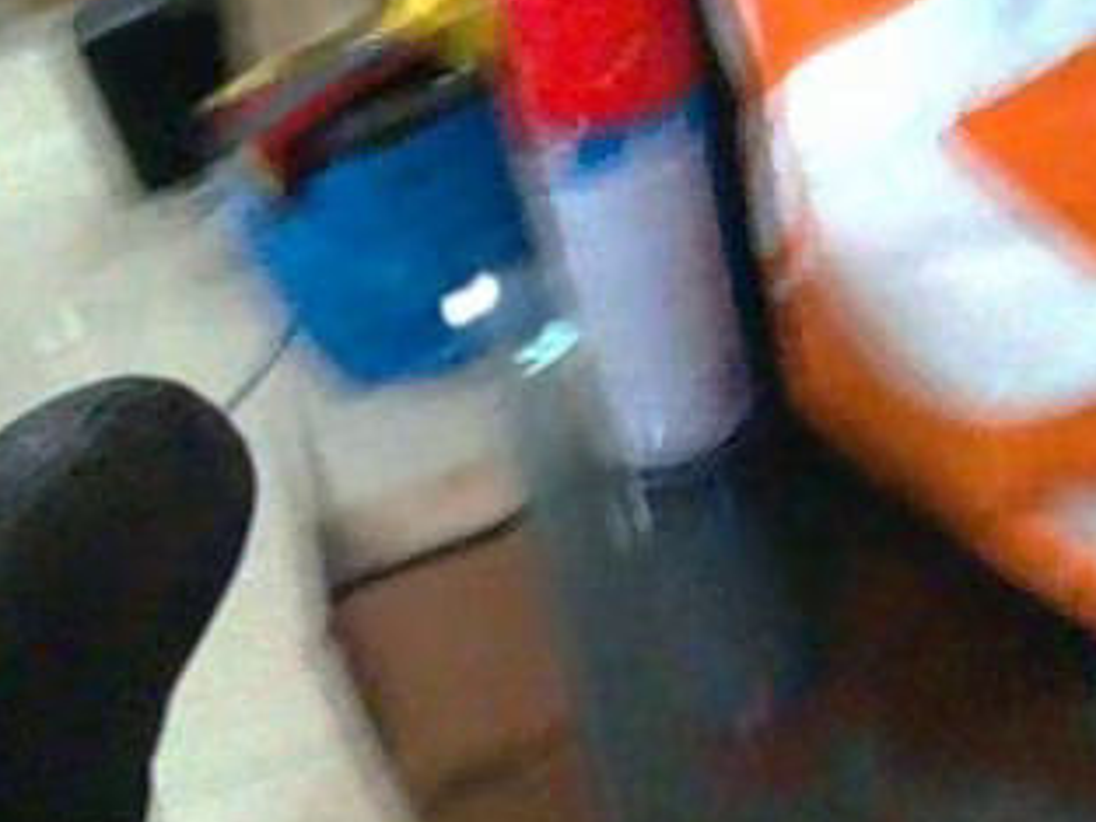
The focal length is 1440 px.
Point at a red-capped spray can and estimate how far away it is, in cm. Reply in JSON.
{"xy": [600, 40], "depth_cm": 44.1}
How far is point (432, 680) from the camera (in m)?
0.953
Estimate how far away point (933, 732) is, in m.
0.416
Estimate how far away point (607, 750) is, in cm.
45.0
